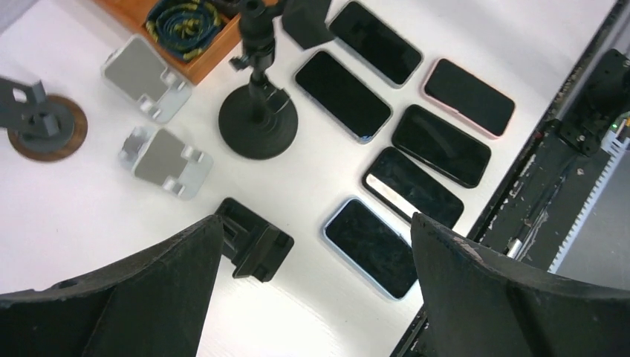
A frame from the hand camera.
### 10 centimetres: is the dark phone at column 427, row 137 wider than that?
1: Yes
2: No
2

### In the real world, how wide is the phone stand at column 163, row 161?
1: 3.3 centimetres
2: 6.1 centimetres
2

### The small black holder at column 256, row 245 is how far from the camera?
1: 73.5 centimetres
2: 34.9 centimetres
2

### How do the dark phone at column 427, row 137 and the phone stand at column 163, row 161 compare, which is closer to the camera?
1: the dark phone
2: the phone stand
2

